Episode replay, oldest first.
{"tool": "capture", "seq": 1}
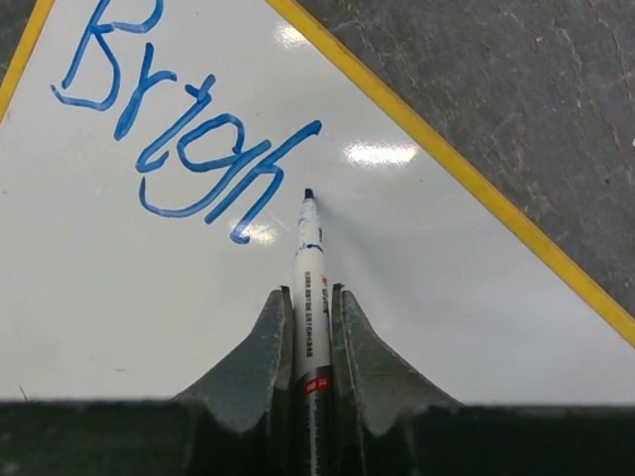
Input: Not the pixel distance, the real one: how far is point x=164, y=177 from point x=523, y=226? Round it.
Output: 5 inches
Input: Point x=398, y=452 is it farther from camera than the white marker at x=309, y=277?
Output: nope
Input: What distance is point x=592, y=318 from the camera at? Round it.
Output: 7 inches
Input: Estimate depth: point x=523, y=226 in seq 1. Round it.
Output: 7 inches
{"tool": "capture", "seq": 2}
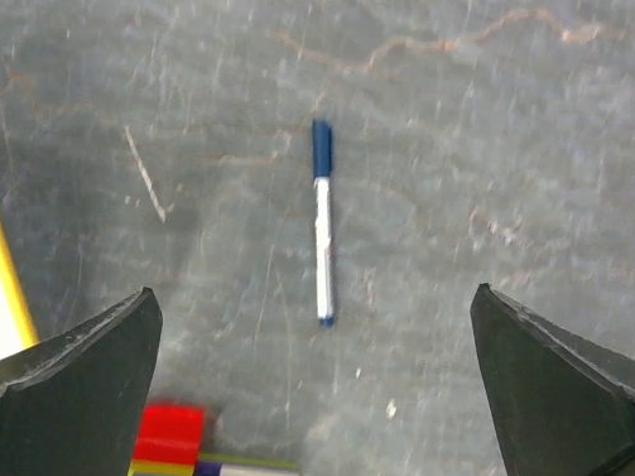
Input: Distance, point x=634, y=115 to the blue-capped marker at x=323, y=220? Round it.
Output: 10 inches
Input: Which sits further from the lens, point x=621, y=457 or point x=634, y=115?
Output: point x=634, y=115
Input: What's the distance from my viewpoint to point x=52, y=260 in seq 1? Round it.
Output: 10 inches
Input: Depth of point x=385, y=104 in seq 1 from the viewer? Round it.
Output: 7 inches
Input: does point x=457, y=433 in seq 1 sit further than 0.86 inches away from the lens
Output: yep
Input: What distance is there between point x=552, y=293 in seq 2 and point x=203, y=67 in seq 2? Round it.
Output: 12 inches
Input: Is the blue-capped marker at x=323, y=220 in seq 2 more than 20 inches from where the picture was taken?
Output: nope
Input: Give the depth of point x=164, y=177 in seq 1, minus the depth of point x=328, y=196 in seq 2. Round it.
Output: -7 inches
